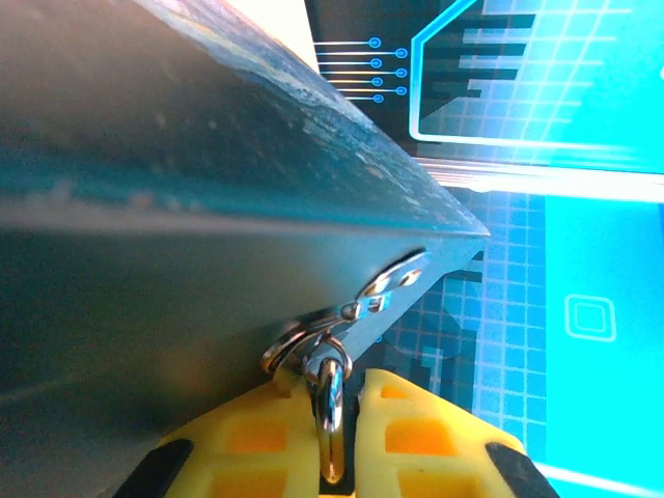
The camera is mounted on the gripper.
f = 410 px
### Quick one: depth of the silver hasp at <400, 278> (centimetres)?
10.2

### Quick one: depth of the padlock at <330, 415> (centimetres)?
6.9

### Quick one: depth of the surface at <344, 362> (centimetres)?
8.4

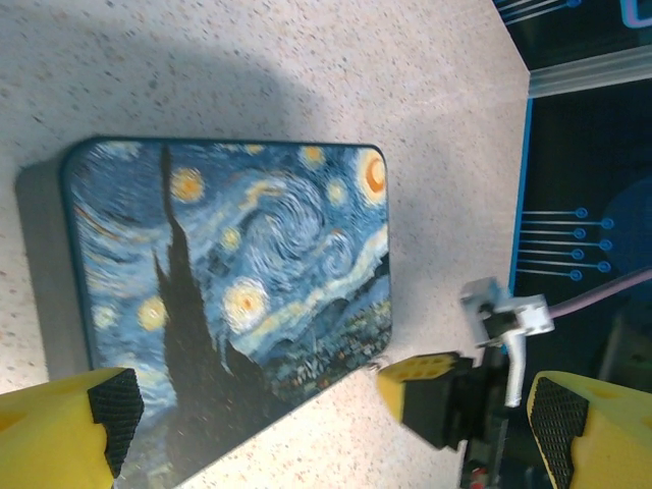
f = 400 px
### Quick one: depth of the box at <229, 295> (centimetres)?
16.1

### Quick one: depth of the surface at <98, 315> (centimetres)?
12.4

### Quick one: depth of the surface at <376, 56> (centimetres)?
35.9

